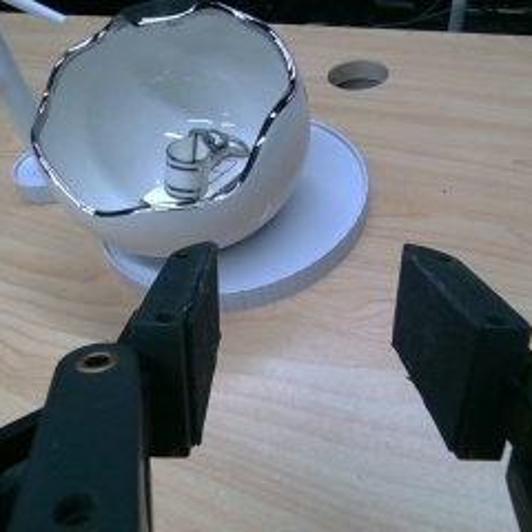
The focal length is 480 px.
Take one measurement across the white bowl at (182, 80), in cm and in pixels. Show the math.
Actual span ≈ 12.7 cm
Edges: (34, 150), (306, 111)
Apparent span = √((306 − 34)² + (150 − 111)²) = 275 px
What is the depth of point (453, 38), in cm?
41.6
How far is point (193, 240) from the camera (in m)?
0.22
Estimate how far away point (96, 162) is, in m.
0.28
